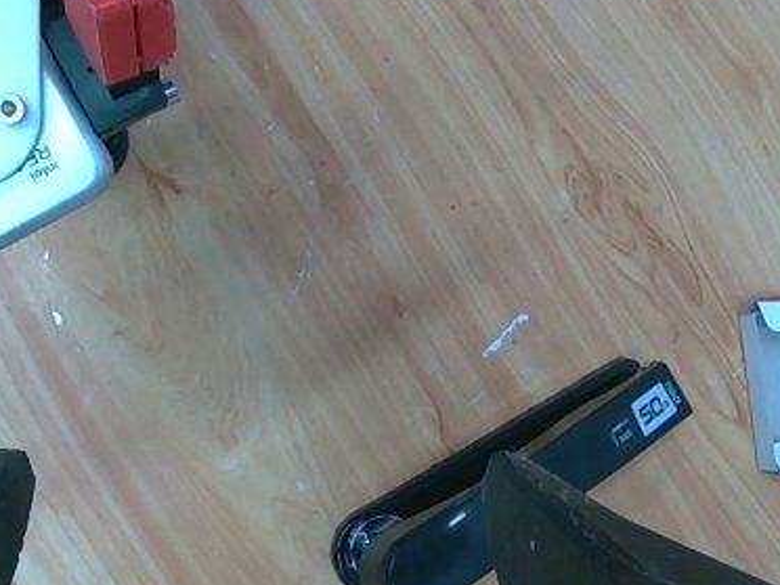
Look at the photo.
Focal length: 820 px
Which way, and how far, should the hand shift sideways to be centered on the white label at pixel (657, 407) (mm)?
147 millimeters to the right.
how far away is the white label at pixel (657, 407) from the camera in this shot
Answer in mm.
311 millimeters.
